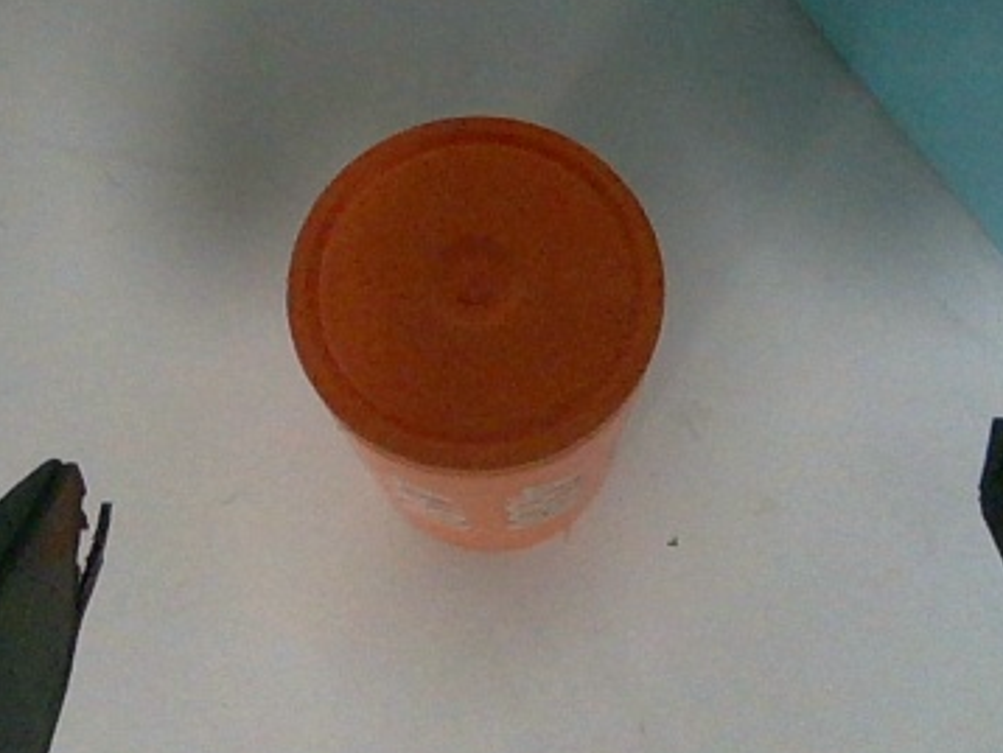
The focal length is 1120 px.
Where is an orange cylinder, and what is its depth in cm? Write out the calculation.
Position in the image: (474, 289)
Opposite edges: (293, 258), (634, 386)
Span in the image = √((634 - 293)² + (386 - 258)²) = 364 px
Actual span ≈ 4.3 cm
Distance from the camera = focal length · actual span / span in the image = 1120 · 4.3 / 364 = 13.2 cm
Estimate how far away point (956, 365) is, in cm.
20.5
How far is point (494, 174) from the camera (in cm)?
13.7
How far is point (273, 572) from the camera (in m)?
0.20
